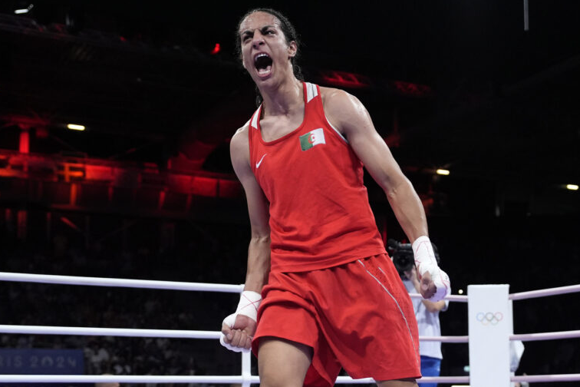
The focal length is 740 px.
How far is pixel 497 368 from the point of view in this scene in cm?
275

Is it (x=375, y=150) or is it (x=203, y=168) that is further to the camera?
(x=203, y=168)

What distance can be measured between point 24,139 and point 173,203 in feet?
8.45

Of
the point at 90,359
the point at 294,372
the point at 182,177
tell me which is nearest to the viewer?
the point at 294,372

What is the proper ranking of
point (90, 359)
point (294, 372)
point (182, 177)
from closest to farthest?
point (294, 372), point (90, 359), point (182, 177)

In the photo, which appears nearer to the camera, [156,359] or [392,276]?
[392,276]

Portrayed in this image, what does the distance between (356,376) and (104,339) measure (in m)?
9.14

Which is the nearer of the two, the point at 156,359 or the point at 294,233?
the point at 294,233

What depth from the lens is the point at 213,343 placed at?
11997mm

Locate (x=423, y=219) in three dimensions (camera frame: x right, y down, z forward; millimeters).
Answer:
(318, 63, 1766)

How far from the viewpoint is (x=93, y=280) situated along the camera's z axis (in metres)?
2.62

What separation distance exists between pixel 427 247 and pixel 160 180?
34.8 ft

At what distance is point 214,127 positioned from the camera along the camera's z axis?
35.1ft

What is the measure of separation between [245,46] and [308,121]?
0.27 meters

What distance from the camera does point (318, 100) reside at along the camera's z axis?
6.20 ft

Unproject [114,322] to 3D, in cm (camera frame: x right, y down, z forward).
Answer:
(-266, 196, 1118)

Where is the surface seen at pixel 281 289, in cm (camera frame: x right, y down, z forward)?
(-2, 24, 181)

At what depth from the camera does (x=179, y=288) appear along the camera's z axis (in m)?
2.76

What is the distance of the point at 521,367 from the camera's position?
12.8 meters

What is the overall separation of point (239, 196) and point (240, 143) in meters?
11.0

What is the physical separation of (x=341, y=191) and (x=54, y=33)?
663cm

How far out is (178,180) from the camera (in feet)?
39.9

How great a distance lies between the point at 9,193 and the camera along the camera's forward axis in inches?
444
